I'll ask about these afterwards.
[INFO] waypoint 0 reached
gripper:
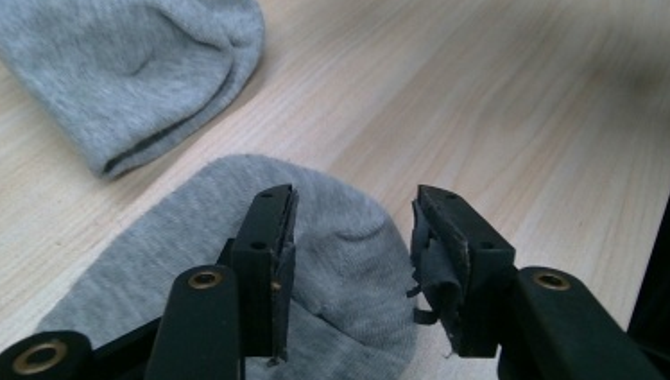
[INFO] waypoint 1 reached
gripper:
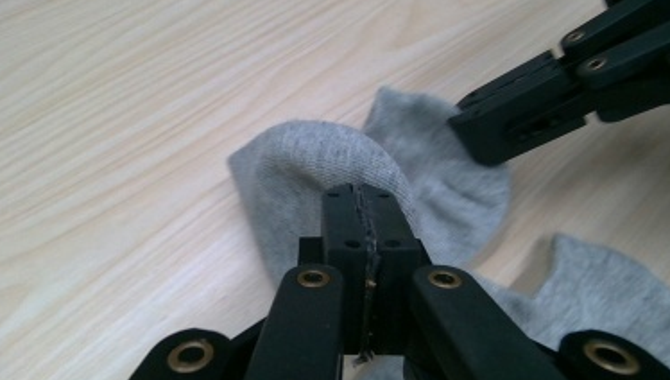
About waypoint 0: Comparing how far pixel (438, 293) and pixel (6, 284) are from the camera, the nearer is pixel (438, 293).
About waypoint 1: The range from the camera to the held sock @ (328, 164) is 10.3 cm.
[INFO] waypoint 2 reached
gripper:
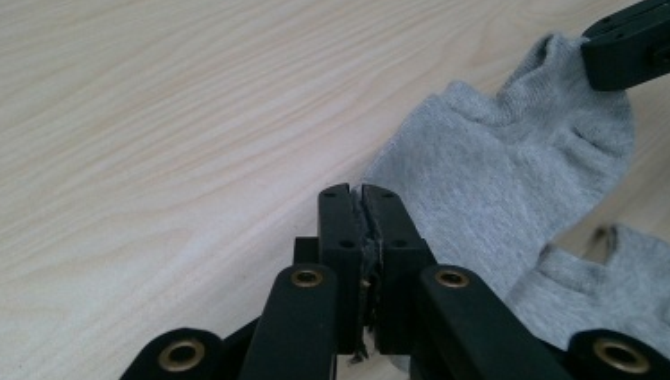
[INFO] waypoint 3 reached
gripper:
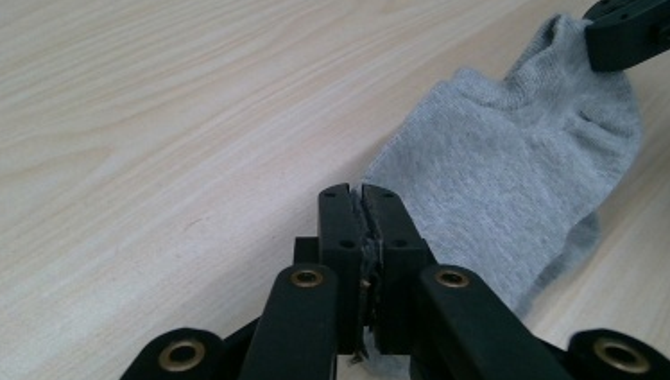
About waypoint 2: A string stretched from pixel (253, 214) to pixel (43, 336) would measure 9.4 cm.
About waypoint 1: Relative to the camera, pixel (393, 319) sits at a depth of 7.8 cm.
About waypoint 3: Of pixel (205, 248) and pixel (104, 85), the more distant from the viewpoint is pixel (104, 85).
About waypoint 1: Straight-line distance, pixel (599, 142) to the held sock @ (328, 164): 14.7 cm.
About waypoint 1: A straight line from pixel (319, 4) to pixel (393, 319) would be 21.3 cm long.
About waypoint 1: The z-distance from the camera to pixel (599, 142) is 18.2 cm.
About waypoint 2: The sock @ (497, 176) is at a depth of 18.0 cm.
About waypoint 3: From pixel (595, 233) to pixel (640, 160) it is 8.0 cm.
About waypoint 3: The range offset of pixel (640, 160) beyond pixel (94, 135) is 4.5 cm.
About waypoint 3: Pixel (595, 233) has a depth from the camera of 18.9 cm.
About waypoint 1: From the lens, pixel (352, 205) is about 9.2 cm away.
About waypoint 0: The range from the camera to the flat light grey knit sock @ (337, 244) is 10.3 cm.
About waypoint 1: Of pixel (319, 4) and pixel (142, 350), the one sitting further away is pixel (319, 4).
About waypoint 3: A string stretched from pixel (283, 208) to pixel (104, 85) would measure 12.3 cm.
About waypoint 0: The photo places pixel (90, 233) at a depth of 11.7 cm.
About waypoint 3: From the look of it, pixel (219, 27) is 24.5 cm from the camera.
